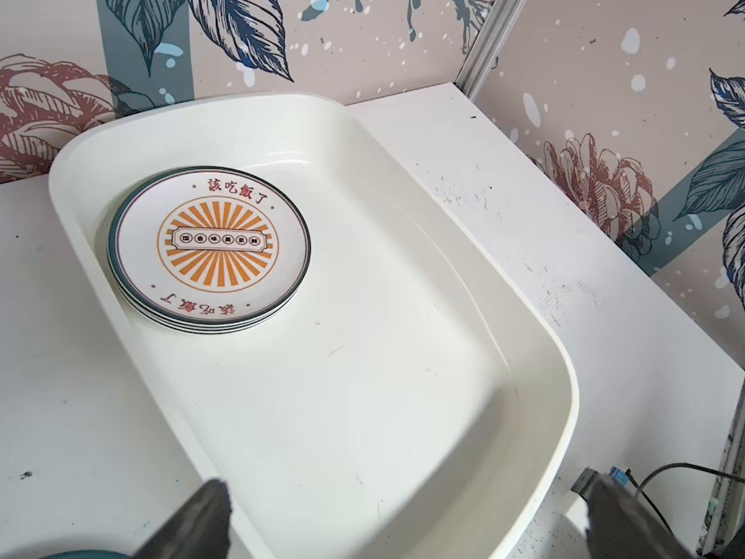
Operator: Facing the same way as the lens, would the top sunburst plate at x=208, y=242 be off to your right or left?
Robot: left
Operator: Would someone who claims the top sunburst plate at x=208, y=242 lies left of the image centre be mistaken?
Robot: no
